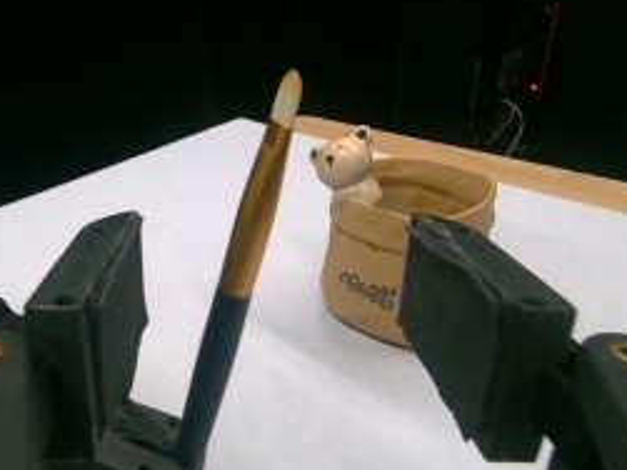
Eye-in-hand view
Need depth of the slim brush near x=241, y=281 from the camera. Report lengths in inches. 4.2 inches
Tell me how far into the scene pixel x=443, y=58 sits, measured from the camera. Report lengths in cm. 148.1 centimetres
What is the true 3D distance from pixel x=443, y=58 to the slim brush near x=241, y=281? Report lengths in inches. 58.7 inches
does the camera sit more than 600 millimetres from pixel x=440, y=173 nope
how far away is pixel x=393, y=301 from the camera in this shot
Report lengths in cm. 27.1 centimetres
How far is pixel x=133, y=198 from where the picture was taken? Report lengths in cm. 46.0 centimetres
